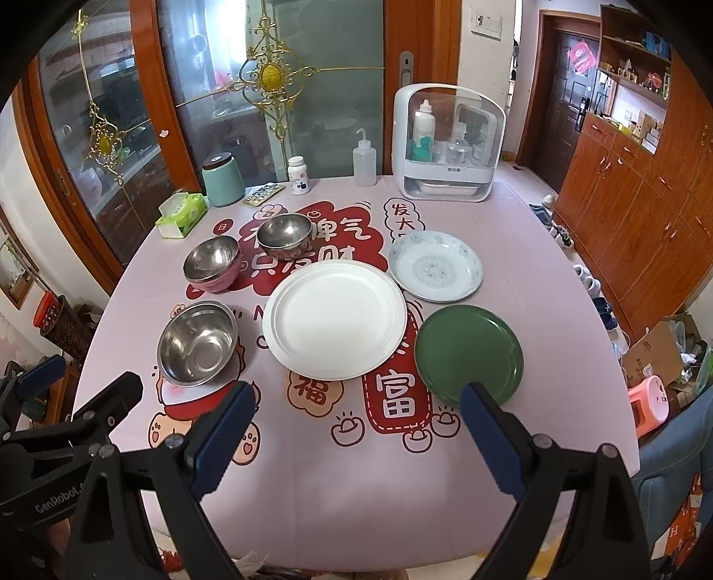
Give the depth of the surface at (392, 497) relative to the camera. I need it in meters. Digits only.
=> 0.278
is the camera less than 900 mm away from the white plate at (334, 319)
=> Yes.
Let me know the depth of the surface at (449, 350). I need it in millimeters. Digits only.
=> 389
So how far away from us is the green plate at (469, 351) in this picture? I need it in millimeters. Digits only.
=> 387
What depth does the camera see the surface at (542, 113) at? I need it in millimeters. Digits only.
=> 1922
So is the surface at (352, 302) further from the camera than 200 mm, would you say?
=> Yes.
